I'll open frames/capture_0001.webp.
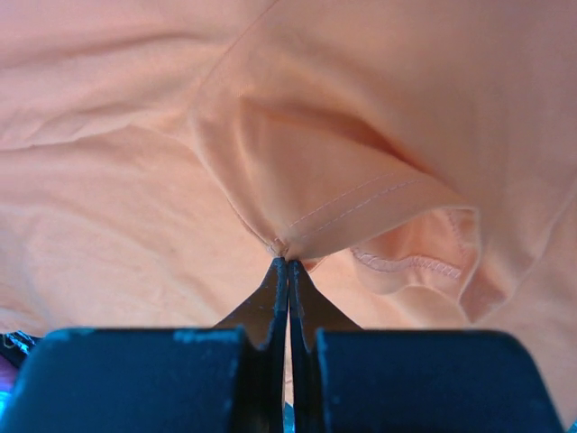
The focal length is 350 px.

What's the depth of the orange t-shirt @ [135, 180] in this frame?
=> 214 millimeters
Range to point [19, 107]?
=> 211 millimeters
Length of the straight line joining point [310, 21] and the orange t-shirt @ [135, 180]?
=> 139 millimeters
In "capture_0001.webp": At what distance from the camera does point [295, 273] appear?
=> 122 millimeters
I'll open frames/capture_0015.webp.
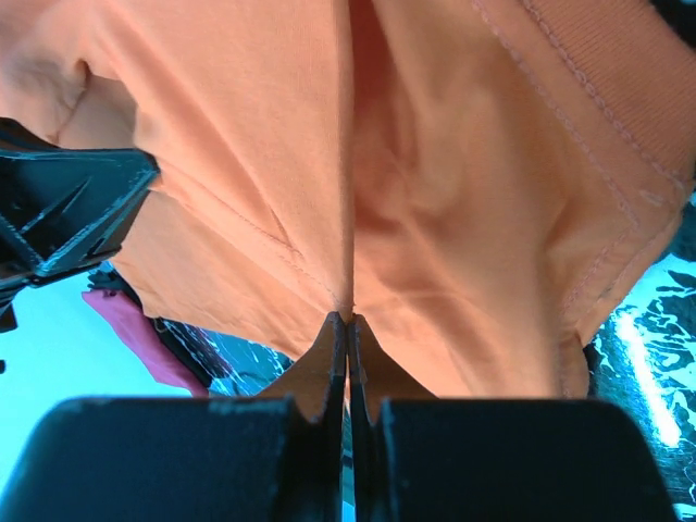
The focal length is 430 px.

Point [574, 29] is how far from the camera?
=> 95 millimeters
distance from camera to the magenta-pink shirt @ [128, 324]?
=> 612 millimeters
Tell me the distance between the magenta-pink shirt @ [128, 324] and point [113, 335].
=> 259 millimeters
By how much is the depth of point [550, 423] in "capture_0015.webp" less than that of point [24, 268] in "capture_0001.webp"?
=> 298 millimeters
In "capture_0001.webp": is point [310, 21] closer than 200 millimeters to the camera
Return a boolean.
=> true
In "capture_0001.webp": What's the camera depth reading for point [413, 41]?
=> 129 millimeters
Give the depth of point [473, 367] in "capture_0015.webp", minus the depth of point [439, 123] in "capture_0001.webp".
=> 31 millimeters
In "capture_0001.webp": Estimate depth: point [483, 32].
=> 121 millimeters
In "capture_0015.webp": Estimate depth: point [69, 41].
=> 247 millimeters
